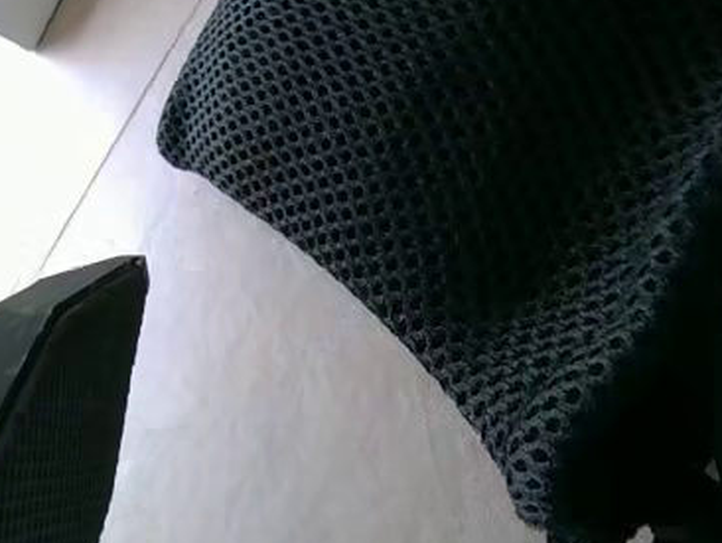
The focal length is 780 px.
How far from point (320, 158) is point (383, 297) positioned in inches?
1.11

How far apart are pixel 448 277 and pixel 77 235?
143mm

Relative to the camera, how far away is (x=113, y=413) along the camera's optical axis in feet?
0.290

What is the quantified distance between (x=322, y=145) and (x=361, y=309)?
0.102 feet

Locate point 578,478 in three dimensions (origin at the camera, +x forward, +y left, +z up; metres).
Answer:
(0.089, -0.024, -0.023)

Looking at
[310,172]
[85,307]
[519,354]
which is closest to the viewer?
[85,307]

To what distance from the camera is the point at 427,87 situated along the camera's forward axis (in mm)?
123

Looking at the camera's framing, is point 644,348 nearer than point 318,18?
Yes

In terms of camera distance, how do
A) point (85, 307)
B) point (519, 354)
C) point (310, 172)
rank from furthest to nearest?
1. point (310, 172)
2. point (519, 354)
3. point (85, 307)

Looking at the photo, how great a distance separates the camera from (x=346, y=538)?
133 millimetres

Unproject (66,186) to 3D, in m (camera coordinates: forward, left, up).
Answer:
(0.235, 0.091, 0.026)

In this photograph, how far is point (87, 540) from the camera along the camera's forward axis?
0.079 m

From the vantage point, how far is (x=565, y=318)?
100 millimetres

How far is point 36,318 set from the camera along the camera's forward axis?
7.3 cm

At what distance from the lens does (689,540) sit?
0.087 meters

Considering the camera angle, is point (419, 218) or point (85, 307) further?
point (419, 218)

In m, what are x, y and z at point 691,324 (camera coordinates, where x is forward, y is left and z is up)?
(0.088, -0.037, -0.006)

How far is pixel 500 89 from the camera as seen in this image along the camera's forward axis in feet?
0.379

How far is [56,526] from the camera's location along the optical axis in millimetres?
71

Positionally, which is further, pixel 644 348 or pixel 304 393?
pixel 304 393

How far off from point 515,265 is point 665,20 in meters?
0.039

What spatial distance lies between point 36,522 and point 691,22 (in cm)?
9.7
